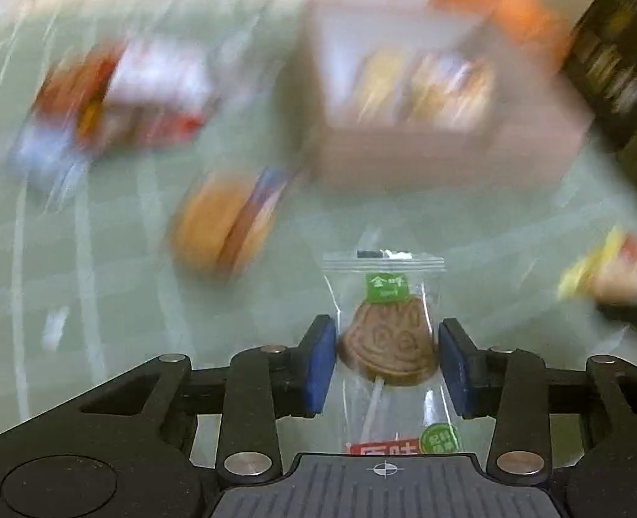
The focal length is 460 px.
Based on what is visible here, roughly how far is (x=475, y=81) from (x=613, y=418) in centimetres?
39.7

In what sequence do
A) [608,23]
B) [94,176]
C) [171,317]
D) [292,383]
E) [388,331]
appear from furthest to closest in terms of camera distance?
1. [608,23]
2. [94,176]
3. [171,317]
4. [388,331]
5. [292,383]

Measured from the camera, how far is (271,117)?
0.366m

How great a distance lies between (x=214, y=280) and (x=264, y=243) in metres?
0.041

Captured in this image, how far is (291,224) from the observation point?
0.302 meters

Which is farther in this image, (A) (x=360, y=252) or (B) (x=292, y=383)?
(A) (x=360, y=252)

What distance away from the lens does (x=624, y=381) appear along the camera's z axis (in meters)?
0.076

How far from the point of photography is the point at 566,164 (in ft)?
1.108

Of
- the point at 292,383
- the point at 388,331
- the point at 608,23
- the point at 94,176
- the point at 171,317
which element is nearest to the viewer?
the point at 292,383

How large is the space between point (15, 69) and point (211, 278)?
0.332 m

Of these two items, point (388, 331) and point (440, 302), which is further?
point (440, 302)

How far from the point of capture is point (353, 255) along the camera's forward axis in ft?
0.966

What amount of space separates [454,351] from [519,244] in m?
0.246

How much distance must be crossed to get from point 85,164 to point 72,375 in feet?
0.522

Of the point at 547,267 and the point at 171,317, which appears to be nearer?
the point at 171,317

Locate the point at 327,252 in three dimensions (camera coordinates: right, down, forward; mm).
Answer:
(6, -4, 294)

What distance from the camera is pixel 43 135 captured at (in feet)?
1.038

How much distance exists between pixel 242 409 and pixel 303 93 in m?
0.350

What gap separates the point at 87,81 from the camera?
0.317 m

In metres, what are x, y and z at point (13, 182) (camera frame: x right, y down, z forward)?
(-0.233, -0.051, 0.289)

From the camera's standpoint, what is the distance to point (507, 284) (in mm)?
301

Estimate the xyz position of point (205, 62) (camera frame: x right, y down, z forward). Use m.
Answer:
(-0.112, -0.183, 0.402)

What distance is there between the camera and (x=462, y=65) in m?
0.410
